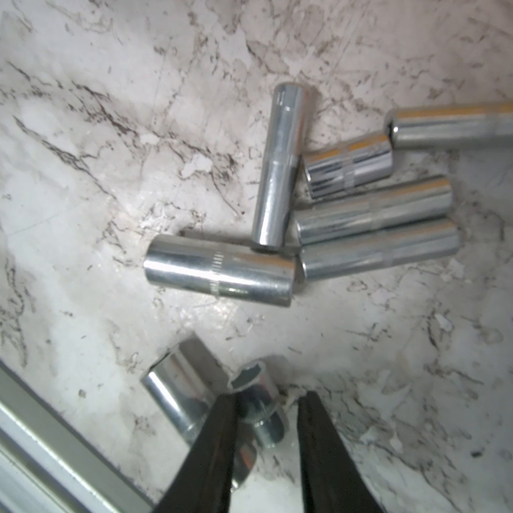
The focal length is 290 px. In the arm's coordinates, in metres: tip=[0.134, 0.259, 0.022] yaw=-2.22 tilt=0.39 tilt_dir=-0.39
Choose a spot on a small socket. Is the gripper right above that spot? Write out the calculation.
Small socket: pixel (262, 400)
Going straight down, the gripper lands at: (272, 411)
Error right in the picture ≈ -0.004 m
Error up in the picture ≈ 0.003 m
Picture right, in the arm's axes = (cos(yaw), sin(yaw)) = (cos(-2.22), sin(-2.22)) = (-0.605, -0.797)
Picture up, in the arm's axes = (-sin(yaw), cos(yaw)) = (0.797, -0.605)
Move = error right × picture right + error up × picture up = -0.004 × (-0.605, -0.797) + 0.003 × (0.797, -0.605) = (0.005, 0.001) m
New position = tip + move = (0.134, 0.259) + (0.005, 0.001) = (0.139, 0.260) m
Length of the move = √(0.005² + 0.001²) = 0.005 m
Lined up (within 0.02 m)? 0.005 < 0.02, so yes
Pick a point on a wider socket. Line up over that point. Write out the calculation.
Wider socket: pixel (174, 390)
Going straight down, the gripper lands at: (272, 411)
Error right in the picture ≈ -0.035 m
Error up in the picture ≈ 0.003 m
Picture right, in the arm's axes = (cos(yaw), sin(yaw)) = (cos(-2.22), sin(-2.22)) = (-0.605, -0.797)
Picture up, in the arm's axes = (-sin(yaw), cos(yaw)) = (0.797, -0.605)
Move = error right × picture right + error up × picture up = -0.035 × (-0.605, -0.797) + 0.003 × (0.797, -0.605) = (0.024, 0.026) m
New position = tip + move = (0.134, 0.259) + (0.024, 0.026) = (0.158, 0.285) m
Length of the move = √(0.024² + 0.026²) = 0.035 m
Lined up before moving (within 0.02 m)? 0.035 ≥ 0.02, so no
